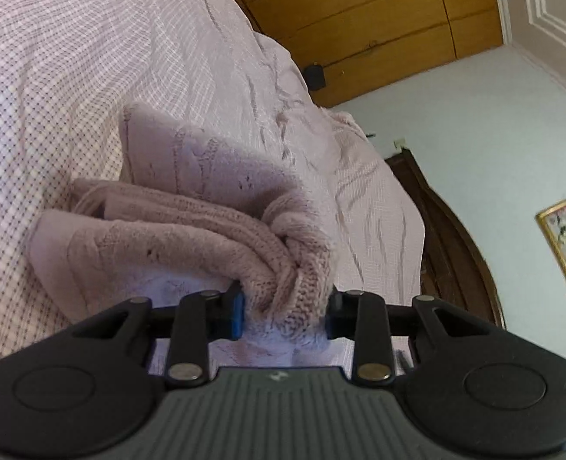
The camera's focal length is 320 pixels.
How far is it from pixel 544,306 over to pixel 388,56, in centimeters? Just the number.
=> 251
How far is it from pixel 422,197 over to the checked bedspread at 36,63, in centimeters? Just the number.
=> 212
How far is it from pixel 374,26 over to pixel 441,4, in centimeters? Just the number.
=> 72
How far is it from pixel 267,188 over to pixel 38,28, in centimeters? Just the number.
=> 25
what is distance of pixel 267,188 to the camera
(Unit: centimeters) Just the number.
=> 15
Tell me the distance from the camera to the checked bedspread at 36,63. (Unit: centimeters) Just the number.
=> 18
